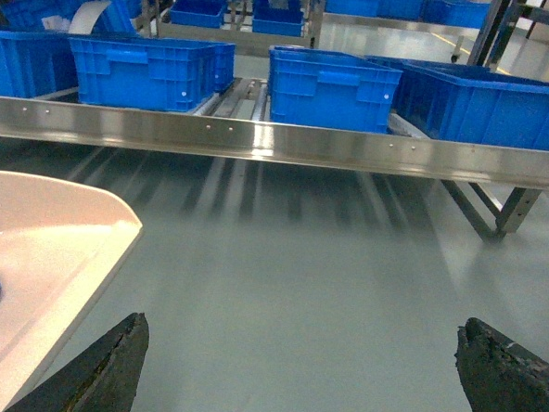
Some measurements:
What is the depth gap between the gripper fingertips and the rounded beige plastic scoop-like tray, along the approach direction only? Roughly is fine. 172 mm.
Right or left: which way to slide the gripper toward the rounded beige plastic scoop-like tray? Left.
